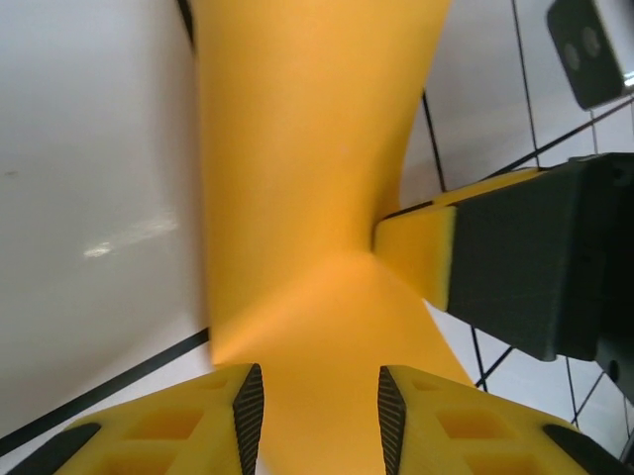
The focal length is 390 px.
What's the depth of the paper at (307, 148) in this frame? Round it. Don't use digits.
Answer:
Thirteen centimetres.
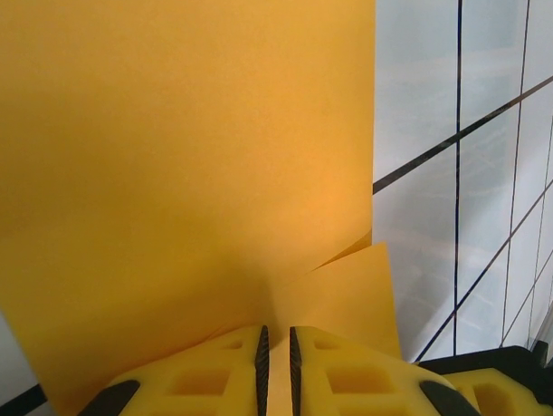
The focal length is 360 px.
What's the depth of the orange paper sheet at (185, 173) in this frame? Round it. Don't use digits.
Answer:
Seven centimetres.
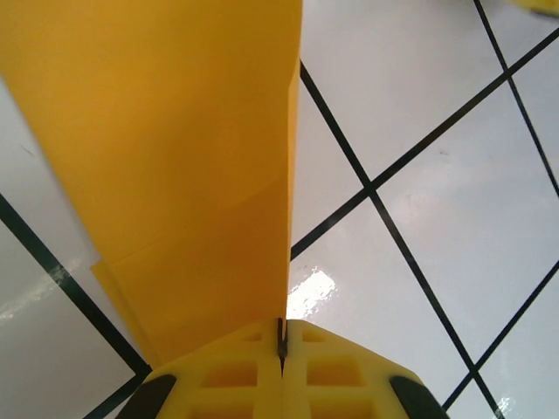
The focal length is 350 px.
What's the depth of the paper plane at (175, 157) in this frame? Round it. Don't use digits.
Answer:
Ten centimetres.
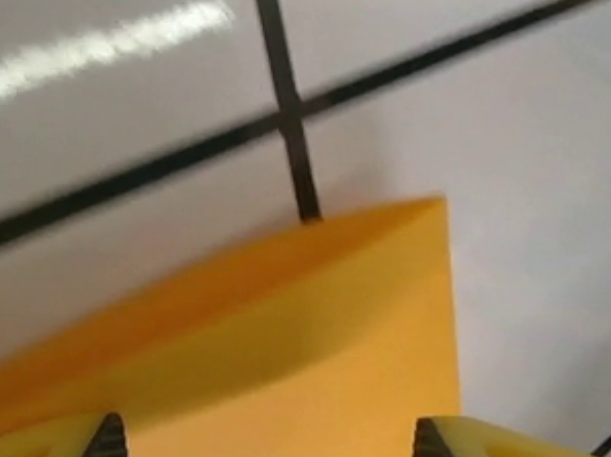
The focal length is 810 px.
What's the depth of the paper at (304, 316) in this frame? Round it. Don't use digits.
Answer:
Eleven centimetres.
